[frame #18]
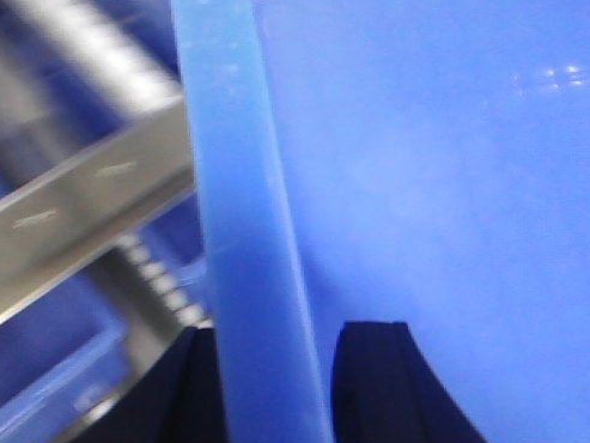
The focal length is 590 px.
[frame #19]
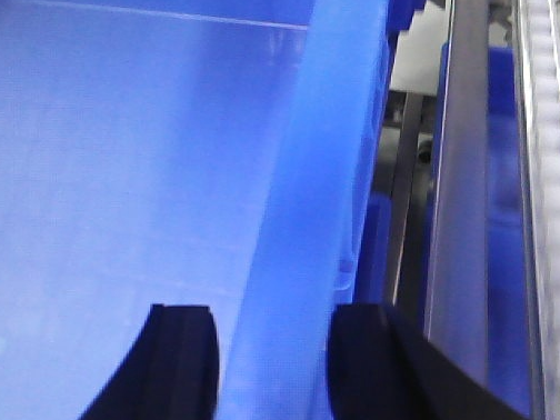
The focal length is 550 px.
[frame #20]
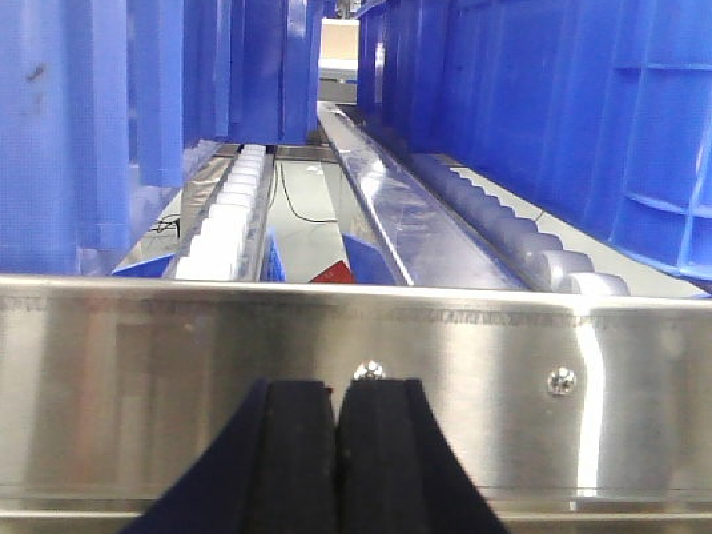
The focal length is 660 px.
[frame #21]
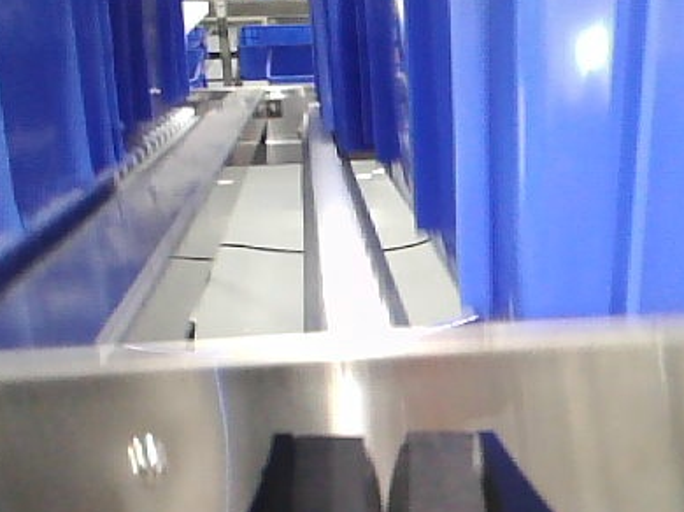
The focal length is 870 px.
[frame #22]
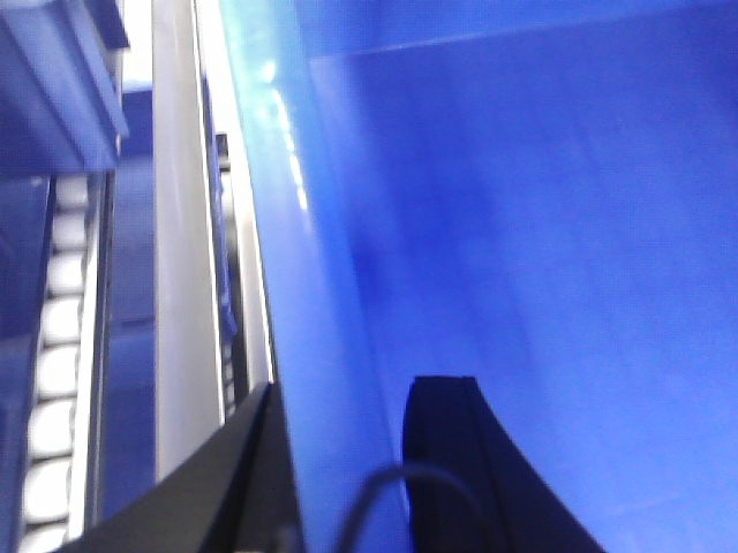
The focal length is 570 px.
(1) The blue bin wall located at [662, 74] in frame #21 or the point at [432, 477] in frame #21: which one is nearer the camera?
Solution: the point at [432, 477] in frame #21
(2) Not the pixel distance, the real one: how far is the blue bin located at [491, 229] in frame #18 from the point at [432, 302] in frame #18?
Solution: 4.7cm
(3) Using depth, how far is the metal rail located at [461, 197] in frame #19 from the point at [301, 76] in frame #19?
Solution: 27.4cm
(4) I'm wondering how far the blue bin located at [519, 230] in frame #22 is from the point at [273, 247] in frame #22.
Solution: 19.4cm
